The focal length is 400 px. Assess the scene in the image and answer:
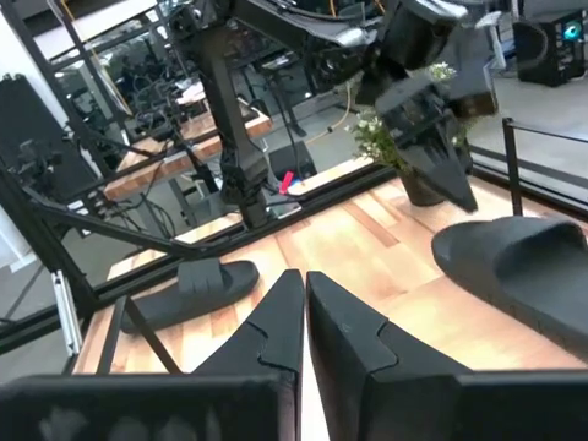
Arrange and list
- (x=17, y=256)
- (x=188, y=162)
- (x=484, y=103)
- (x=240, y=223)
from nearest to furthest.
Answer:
(x=484, y=103), (x=240, y=223), (x=188, y=162), (x=17, y=256)

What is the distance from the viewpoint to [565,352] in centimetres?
33.4

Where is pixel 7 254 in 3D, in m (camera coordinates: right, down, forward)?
(-2.713, 0.320, 3.637)

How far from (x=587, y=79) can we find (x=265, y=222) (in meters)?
3.67

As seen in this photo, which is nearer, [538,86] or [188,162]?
[188,162]

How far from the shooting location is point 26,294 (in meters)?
3.14

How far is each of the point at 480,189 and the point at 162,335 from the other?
563mm

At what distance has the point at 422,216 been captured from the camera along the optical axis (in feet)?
2.14

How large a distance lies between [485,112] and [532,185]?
0.23 metres

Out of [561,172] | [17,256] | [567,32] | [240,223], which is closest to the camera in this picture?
[240,223]

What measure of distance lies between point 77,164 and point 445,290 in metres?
2.18

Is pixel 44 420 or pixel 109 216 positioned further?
pixel 109 216

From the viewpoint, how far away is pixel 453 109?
433 millimetres

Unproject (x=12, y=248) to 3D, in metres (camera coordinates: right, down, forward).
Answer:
(-2.670, 0.262, 3.645)

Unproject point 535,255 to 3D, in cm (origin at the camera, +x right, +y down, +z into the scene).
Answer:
(22.5, 3.2, 38.1)

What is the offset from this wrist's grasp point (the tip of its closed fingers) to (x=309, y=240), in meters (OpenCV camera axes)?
(0.021, 0.017, 0.601)

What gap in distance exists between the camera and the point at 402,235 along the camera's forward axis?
2.049 feet

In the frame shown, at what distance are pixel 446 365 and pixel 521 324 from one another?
36.4 centimetres

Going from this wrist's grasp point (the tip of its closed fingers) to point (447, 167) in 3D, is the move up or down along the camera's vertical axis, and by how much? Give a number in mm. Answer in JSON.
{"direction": "up", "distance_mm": 69}

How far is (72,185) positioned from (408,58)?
1.98 meters

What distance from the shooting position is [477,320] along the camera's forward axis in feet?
1.27

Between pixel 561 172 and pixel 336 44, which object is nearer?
pixel 336 44

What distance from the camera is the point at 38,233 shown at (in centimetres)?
67.5

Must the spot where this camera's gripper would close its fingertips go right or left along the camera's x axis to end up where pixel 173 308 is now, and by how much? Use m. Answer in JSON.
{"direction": "left", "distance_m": 0.192}

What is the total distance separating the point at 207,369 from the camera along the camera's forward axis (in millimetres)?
60

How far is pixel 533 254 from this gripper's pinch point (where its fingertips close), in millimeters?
348

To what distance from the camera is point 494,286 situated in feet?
1.24
